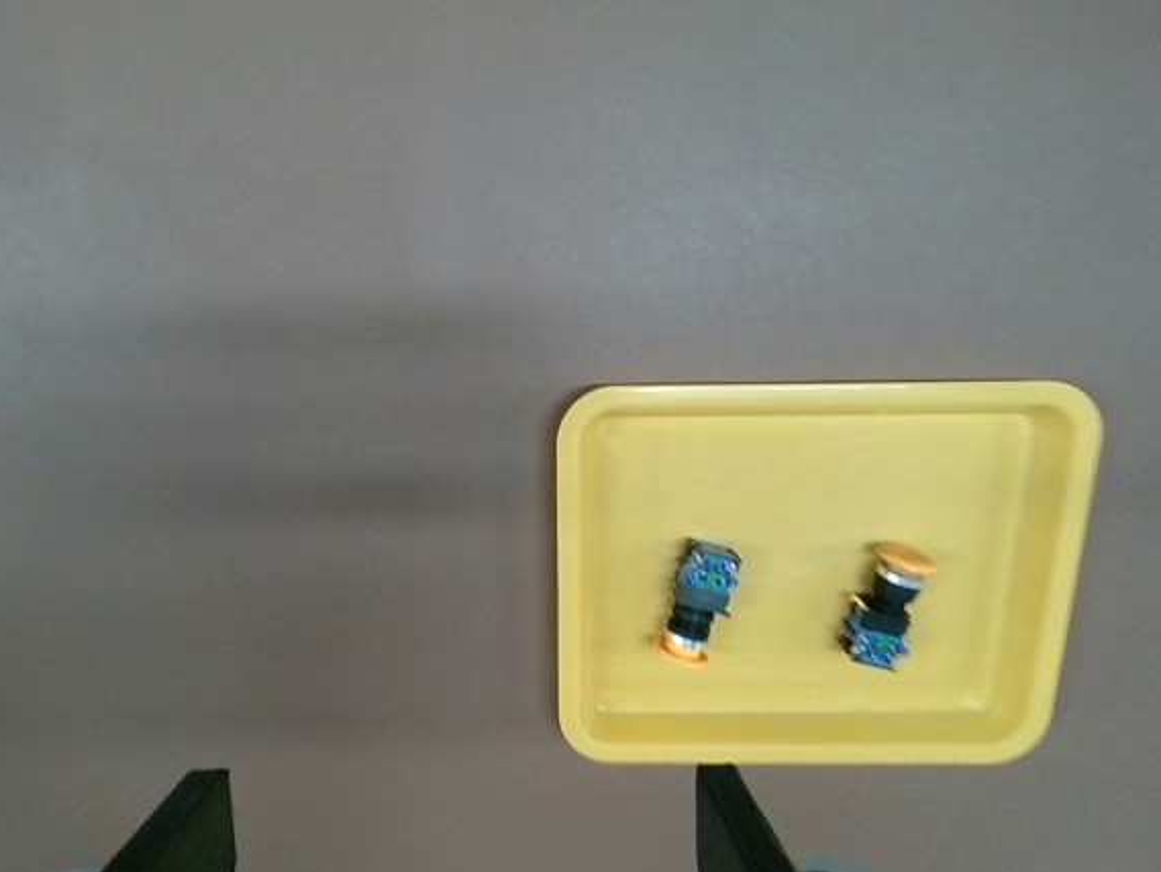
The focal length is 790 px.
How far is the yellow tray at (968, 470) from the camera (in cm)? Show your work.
Real span ~ 33.2 cm
Edges: (560, 572), (1076, 572)
Span in pixels = 1076 - 560 = 516 px
Distance = focal length * real span / span in pixels = 790 * 33.2 / 516 = 50.8 cm
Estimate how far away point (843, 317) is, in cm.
49.2
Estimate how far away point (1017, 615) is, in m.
0.533
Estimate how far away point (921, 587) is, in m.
0.506
